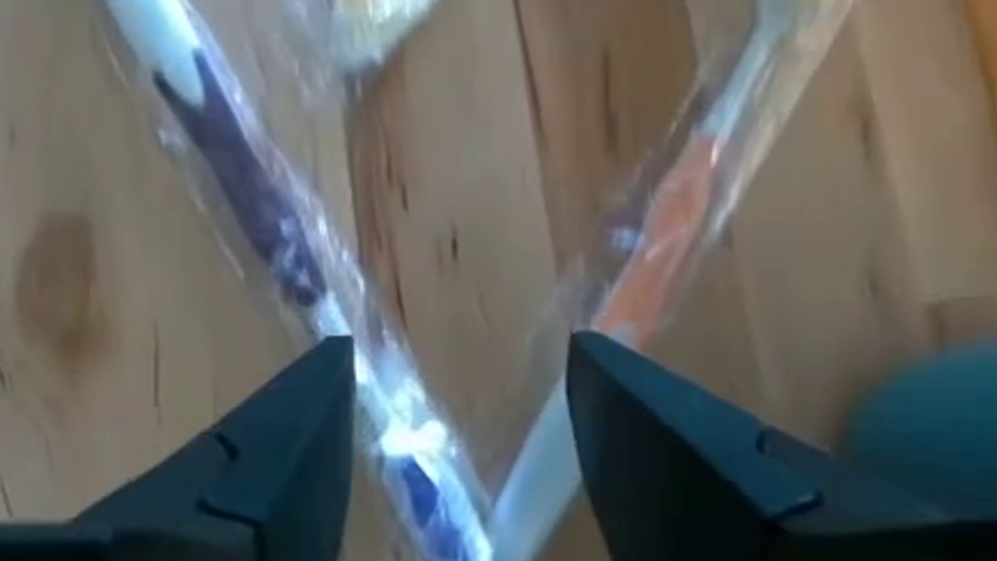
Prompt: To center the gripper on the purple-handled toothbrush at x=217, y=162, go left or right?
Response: Left, as far as I can tell.

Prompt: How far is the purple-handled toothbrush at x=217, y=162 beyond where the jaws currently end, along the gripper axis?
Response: 6.1 cm in the pointing direction.

